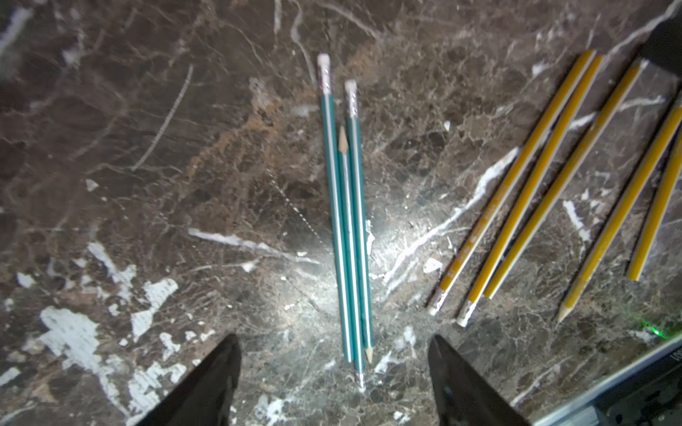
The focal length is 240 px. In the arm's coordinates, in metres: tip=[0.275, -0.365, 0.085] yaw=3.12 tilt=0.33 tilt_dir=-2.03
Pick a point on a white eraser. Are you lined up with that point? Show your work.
White eraser: pixel (323, 58)
Spot straight below the gripper: (318, 272)
Offset right in the image ≈ 0.003 m
Offset up in the image ≈ 0.123 m
Image right, in the arm's axes = (cos(yaw), sin(yaw)) = (cos(3.12), sin(3.12)) = (-1.000, 0.022)
Image up, in the arm's axes = (-sin(yaw), cos(yaw)) = (-0.022, -1.000)
Move = offset right × image right + offset up × image up = 0.003 × (-1.000, 0.022) + 0.123 × (-0.022, -1.000) = (-0.006, -0.123) m
Goal = tip + move = (0.275, -0.365) + (-0.006, -0.123) = (0.269, -0.488) m
Length of the move = √((-0.006)² + (-0.123)²) = 0.123 m
Lined up (within 0.02 m)? 0.123 ≥ 0.02, so no
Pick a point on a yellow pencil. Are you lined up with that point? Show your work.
Yellow pencil: pixel (583, 61)
Spot straight below the gripper: (318, 272)
Offset right in the image ≈ 0.170 m
Offset up in the image ≈ 0.129 m
Image right, in the arm's axes = (cos(yaw), sin(yaw)) = (cos(3.12), sin(3.12)) = (-1.000, 0.022)
Image up, in the arm's axes = (-sin(yaw), cos(yaw)) = (-0.022, -1.000)
Move = offset right × image right + offset up × image up = 0.170 × (-1.000, 0.022) + 0.129 × (-0.022, -1.000) = (-0.173, -0.125) m
Goal = tip + move = (0.275, -0.365) + (-0.173, -0.125) = (0.102, -0.490) m
Length of the move = √((-0.173)² + (-0.125)²) = 0.213 m
Lined up (within 0.02 m)? 0.213 ≥ 0.02, so no
